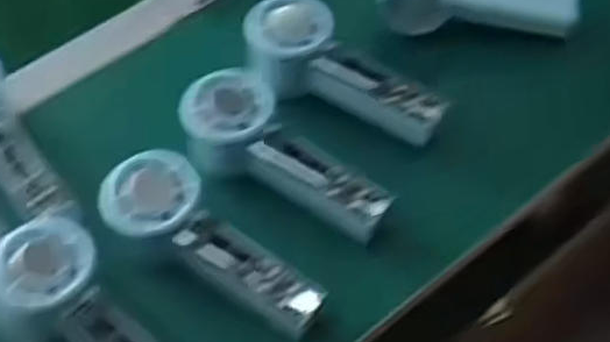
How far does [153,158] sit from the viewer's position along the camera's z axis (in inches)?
19.62

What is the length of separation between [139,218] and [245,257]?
0.228 ft

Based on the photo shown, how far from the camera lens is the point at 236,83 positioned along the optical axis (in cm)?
52.6

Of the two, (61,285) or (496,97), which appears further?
(496,97)

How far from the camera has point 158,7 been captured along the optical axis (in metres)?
0.647

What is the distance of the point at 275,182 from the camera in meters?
0.526

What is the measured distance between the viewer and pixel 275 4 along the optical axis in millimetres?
567

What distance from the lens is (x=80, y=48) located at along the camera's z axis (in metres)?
0.627

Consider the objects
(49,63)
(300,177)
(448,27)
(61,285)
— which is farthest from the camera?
(448,27)

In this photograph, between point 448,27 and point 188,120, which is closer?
point 188,120

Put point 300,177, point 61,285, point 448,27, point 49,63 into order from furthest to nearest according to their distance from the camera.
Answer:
point 448,27, point 49,63, point 300,177, point 61,285

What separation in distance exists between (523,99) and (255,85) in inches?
9.26

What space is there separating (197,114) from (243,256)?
103 mm

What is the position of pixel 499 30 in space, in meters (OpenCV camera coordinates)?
(0.161, -0.116, 0.657)

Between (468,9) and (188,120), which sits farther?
(468,9)

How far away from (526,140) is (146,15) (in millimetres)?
325

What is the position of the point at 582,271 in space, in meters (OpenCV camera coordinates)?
(0.309, 0.112, 0.891)

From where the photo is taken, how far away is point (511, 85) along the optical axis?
646 mm

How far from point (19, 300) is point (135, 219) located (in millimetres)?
82

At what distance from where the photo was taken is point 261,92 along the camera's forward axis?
52.6 centimetres

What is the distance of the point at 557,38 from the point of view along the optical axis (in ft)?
2.020

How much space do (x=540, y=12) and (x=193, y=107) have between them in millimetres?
290

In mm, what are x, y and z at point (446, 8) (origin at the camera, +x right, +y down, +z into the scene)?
(108, -124, 606)
